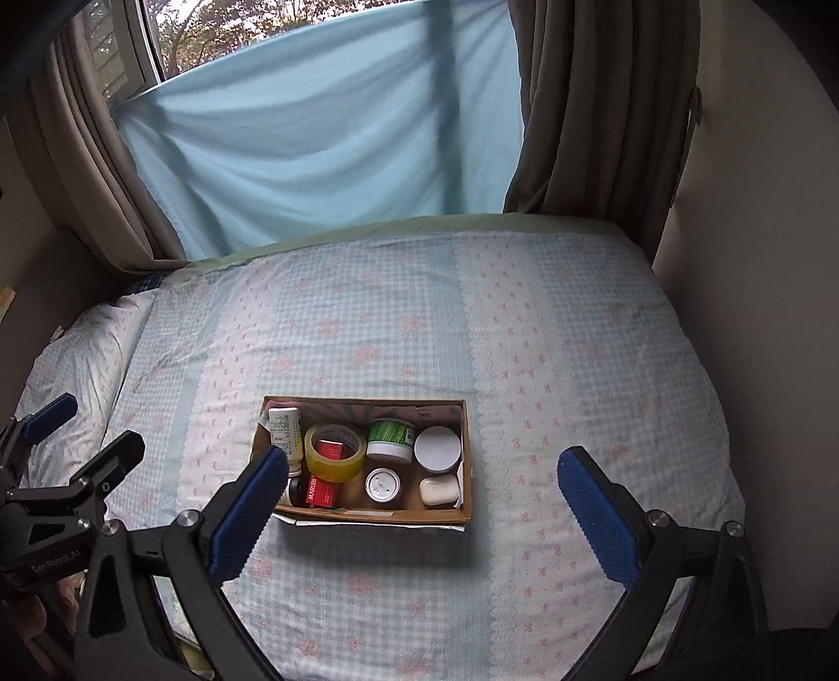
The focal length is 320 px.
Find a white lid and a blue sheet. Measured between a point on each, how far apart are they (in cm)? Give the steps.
White lid: pixel (438, 450), depth: about 45.9 cm
Blue sheet: pixel (386, 112), depth: about 71.1 cm
Gap in the image plane: about 84.3 cm
Depth gap = 71.1 - 45.9 = 25.2 cm
Straight-line distance = sqrt(gap in the image plane^2 + depth gap^2) = sqrt(84.3^2 + 25.2^2) = 88.0 cm
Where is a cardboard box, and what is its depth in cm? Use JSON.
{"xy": [452, 419], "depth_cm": 47.5}
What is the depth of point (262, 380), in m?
0.60
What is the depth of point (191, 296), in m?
0.77
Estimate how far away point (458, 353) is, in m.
0.58
